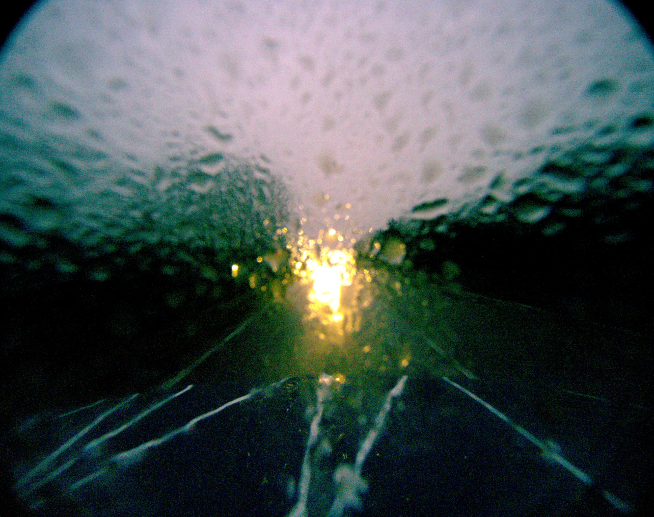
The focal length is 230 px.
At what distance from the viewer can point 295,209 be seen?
38883 millimetres

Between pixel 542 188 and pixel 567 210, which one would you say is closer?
pixel 567 210

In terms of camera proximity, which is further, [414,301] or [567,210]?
[567,210]

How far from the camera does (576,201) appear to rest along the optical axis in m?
11.9

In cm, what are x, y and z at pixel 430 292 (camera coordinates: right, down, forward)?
(473, 145, 1066)

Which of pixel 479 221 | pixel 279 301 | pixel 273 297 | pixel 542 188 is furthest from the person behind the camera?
pixel 479 221

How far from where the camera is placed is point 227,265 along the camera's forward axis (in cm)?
3446

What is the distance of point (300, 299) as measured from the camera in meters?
9.62

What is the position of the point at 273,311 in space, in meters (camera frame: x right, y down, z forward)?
(-1.81, 1.65, 7.55)

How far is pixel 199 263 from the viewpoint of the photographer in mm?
28748

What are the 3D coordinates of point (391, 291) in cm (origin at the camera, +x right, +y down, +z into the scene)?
(308, 149, 1123)

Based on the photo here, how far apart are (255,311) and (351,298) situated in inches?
154

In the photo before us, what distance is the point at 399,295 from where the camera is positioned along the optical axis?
10.0 metres

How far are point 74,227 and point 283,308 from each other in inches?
905

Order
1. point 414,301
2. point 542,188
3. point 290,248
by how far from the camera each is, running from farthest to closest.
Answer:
point 290,248
point 542,188
point 414,301

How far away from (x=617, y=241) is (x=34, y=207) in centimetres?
3546

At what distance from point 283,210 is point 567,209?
30.5 meters

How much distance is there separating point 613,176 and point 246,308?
48.5 feet

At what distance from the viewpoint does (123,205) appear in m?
25.9

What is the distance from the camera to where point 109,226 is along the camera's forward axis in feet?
85.6

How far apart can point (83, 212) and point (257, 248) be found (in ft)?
71.0

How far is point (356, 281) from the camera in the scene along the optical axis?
16.2 metres

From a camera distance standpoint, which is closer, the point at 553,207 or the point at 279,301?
the point at 279,301
